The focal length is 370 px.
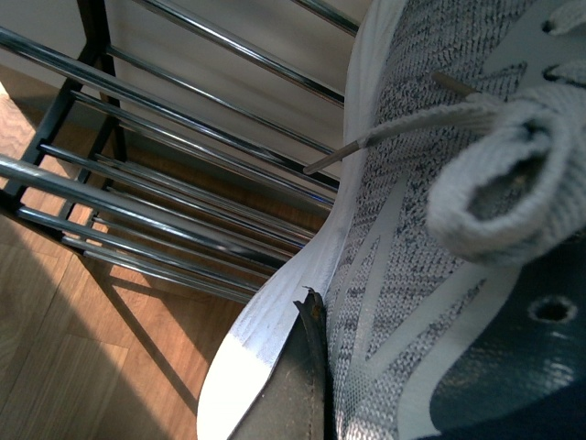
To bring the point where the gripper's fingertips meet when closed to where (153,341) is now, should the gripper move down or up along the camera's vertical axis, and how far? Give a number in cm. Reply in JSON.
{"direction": "down", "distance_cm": 16.7}

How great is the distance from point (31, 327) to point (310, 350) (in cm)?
62.7

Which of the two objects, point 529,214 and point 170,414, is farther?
point 170,414

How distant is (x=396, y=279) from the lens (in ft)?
0.235

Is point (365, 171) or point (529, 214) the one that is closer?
point (529, 214)

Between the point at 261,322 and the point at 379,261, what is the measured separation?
0.182 ft

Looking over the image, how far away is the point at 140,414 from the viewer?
561 mm

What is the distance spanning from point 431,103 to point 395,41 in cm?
3.8

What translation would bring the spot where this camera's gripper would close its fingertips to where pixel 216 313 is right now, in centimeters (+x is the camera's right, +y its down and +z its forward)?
(-14.1, 13.1, 52.9)

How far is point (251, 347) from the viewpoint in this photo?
0.113 metres

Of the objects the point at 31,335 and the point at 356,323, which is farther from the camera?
the point at 31,335

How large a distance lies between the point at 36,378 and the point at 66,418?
0.242ft

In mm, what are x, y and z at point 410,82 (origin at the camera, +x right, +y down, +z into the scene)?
(30, -37, 94)

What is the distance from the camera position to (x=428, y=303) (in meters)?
0.066

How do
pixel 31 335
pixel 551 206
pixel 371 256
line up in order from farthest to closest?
pixel 31 335
pixel 371 256
pixel 551 206

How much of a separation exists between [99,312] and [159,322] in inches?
3.67

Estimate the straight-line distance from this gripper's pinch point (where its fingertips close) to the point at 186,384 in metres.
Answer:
0.573

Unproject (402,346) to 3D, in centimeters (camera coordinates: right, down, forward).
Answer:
(2.0, 2.2, 6.5)

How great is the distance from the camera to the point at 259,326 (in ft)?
0.384

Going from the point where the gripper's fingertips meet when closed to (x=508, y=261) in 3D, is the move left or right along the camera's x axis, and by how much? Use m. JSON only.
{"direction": "right", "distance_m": 0.026}

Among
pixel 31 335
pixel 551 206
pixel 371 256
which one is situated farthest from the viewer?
pixel 31 335

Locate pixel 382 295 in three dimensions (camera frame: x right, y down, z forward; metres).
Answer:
(0.018, 0.014, 0.072)

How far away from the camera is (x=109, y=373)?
559 millimetres

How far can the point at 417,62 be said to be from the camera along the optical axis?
94 millimetres

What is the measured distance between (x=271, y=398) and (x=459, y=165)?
0.051m

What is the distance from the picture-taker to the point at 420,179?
77 millimetres

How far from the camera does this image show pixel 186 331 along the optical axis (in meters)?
0.608
